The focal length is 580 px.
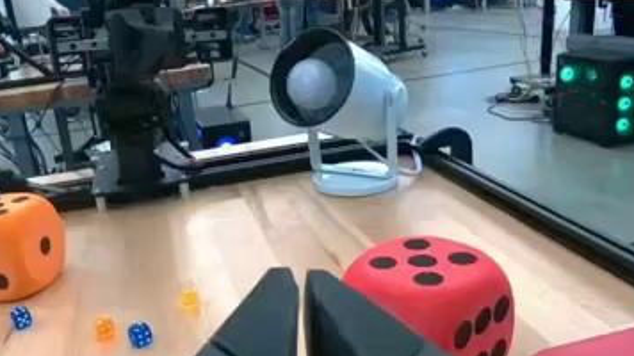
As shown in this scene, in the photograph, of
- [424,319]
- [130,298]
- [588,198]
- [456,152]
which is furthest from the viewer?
[588,198]

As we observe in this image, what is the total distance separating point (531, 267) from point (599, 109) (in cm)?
312.5

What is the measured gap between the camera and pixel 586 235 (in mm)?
511

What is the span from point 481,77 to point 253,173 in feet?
14.468

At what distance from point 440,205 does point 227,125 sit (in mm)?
1991

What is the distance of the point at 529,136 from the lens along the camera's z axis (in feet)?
11.626

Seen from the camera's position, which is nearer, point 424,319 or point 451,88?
point 424,319

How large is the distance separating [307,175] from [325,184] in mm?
71

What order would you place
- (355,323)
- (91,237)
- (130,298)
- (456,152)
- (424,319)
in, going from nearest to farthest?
(355,323), (424,319), (130,298), (91,237), (456,152)

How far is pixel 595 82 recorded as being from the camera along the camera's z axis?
3.277m

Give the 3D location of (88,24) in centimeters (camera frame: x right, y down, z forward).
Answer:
(-22.3, -15.0, 54.7)

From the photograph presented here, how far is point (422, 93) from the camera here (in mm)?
4631

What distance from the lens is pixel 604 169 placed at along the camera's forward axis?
2957 millimetres

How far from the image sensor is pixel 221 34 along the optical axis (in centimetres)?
61.8

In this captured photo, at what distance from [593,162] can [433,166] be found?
263.4cm

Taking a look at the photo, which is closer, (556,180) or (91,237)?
(91,237)

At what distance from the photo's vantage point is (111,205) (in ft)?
2.318

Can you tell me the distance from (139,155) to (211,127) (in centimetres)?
181.6

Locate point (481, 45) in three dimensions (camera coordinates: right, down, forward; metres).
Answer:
(1.483, -1.210, 5.556)

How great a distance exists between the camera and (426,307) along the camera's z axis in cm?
31.7

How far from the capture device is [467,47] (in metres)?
5.580

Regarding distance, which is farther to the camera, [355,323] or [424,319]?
[424,319]

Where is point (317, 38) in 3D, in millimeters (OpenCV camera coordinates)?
(-1, -153, 648)
